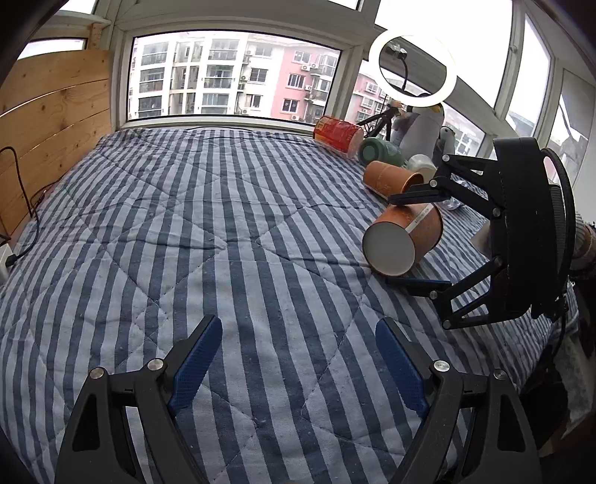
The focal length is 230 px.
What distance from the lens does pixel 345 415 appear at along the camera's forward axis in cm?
11.2

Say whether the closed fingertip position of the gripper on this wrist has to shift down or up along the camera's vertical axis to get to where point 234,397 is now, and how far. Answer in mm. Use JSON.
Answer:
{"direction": "down", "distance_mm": 47}

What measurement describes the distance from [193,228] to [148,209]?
0.07m

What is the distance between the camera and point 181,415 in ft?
0.30

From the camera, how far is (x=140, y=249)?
16.6cm

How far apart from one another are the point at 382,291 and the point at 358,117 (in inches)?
28.02

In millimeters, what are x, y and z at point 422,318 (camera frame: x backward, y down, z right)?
(-180, 58, 111)

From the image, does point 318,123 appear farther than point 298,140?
No

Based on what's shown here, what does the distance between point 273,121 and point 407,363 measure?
73.3 centimetres

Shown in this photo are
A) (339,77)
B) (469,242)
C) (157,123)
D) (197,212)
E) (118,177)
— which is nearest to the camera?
(197,212)

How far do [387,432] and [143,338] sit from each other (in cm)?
16.9

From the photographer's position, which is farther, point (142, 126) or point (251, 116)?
point (251, 116)

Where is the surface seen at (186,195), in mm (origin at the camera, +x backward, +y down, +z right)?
(-242, -70, -134)

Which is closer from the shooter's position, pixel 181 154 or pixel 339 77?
pixel 181 154

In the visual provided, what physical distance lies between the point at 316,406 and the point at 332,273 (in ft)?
0.37

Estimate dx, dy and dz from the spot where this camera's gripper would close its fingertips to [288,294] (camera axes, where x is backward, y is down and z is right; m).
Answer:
(-0.041, -0.004, -0.008)

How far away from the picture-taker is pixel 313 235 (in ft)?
0.78

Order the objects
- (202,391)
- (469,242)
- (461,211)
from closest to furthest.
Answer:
1. (202,391)
2. (469,242)
3. (461,211)

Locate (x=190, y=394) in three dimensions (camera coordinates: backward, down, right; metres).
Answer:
(-0.068, 0.053, -0.041)

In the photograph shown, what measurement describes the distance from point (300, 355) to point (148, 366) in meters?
0.10

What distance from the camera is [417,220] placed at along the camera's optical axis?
187 millimetres

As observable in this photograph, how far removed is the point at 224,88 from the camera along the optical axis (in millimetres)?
526

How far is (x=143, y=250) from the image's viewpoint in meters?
0.17

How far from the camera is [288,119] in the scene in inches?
25.85

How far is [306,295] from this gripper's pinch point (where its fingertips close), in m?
0.04

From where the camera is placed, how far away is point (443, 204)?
1.416ft

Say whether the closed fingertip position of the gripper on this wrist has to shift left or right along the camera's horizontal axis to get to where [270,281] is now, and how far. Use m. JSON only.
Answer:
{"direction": "left", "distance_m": 0.022}
